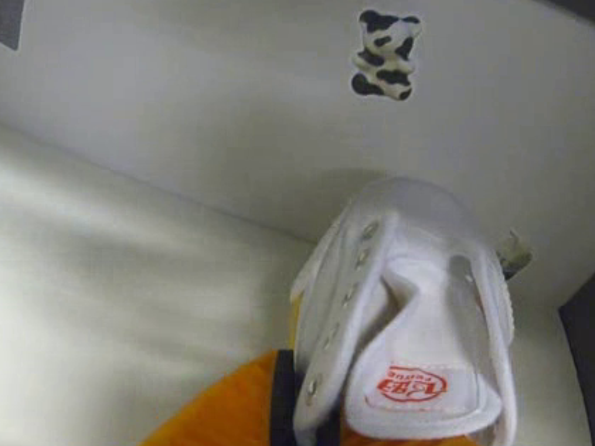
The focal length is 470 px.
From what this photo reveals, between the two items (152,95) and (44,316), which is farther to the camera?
(152,95)

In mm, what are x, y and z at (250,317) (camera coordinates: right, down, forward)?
(-25, 59, 239)

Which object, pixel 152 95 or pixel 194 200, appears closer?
pixel 152 95

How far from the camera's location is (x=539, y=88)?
20.0cm

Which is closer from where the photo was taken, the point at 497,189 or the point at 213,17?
the point at 213,17

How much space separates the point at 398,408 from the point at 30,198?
0.831 ft

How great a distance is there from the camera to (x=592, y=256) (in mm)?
263

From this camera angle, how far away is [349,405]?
108 mm

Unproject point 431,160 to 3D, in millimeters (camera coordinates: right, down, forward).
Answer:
(74, -38, 241)

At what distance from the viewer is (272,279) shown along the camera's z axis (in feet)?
0.876

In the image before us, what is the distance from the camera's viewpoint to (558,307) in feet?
0.981

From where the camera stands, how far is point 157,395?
0.185 m

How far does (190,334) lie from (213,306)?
2.5 centimetres

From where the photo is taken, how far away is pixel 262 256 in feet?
0.916

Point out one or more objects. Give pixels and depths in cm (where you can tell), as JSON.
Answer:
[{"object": "back panel", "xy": [238, 37], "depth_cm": 21.6}, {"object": "white shoe", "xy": [405, 320]}]

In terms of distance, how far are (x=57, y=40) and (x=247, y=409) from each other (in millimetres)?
261

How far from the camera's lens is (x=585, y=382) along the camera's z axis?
0.235 metres

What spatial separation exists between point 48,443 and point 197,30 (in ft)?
0.786
